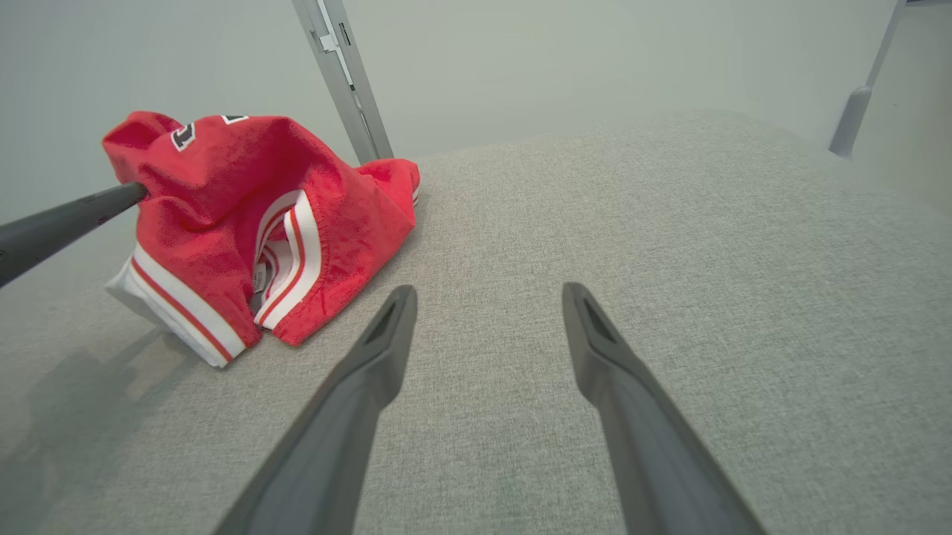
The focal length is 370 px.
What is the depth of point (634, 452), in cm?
6.4
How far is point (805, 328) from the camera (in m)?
0.182
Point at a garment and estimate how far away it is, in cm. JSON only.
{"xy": [259, 205], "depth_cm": 23.8}
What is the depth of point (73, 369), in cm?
25.1
